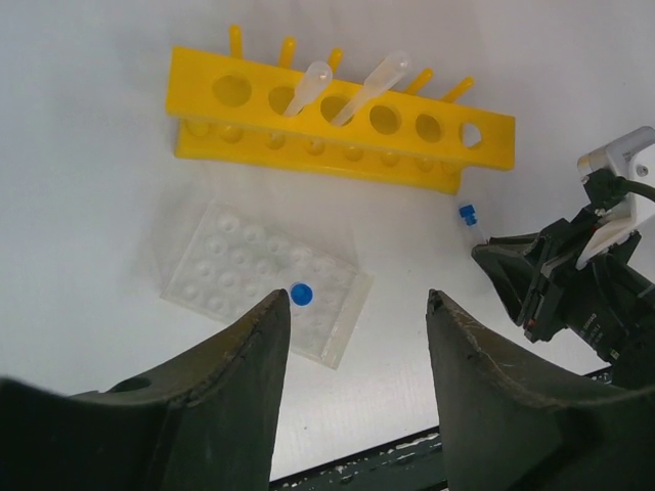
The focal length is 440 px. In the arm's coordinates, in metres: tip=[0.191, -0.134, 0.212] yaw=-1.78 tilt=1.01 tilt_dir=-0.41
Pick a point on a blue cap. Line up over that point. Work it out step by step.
Blue cap: pixel (301, 291)
Going straight down, the gripper lands at: (282, 294)
Offset right in the picture ≈ 0.001 m
Offset up in the picture ≈ 0.003 m
Picture right, in the arm's axes = (cos(yaw), sin(yaw)) = (cos(-1.78), sin(-1.78)) = (-0.208, -0.978)
Picture up, in the arm's axes = (-sin(yaw), cos(yaw)) = (0.978, -0.208)
Move = offset right × picture right + offset up × picture up = 0.001 × (-0.208, -0.978) + 0.003 × (0.978, -0.208) = (0.003, -0.002) m
Target = tip + move = (0.191, -0.134) + (0.003, -0.002) = (0.194, -0.136) m
Distance to move = √(0.003² + (-0.002)²) = 0.004 m
Already lined up (within 0.02 m)? 0.004 < 0.02, so yes
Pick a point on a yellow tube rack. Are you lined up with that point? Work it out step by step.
Yellow tube rack: pixel (397, 145)
Going straight down, the gripper lands at: (282, 294)
Offset right in the picture ≈ 0.061 m
Offset up in the picture ≈ 0.096 m
Picture right, in the arm's axes = (cos(yaw), sin(yaw)) = (cos(-1.78), sin(-1.78)) = (-0.208, -0.978)
Picture up, in the arm's axes = (-sin(yaw), cos(yaw)) = (0.978, -0.208)
Move = offset right × picture right + offset up × picture up = 0.061 × (-0.208, -0.978) + 0.096 × (0.978, -0.208) = (0.081, -0.080) m
Target = tip + move = (0.191, -0.134) + (0.081, -0.080) = (0.272, -0.214) m
Distance to move = √(0.081² + (-0.080)²) = 0.114 m
Lined up (within 0.02 m)? 0.114 ≥ 0.02, so no
